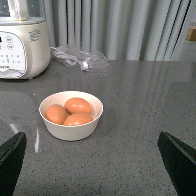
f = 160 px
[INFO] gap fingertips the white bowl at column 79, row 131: 17.2 cm
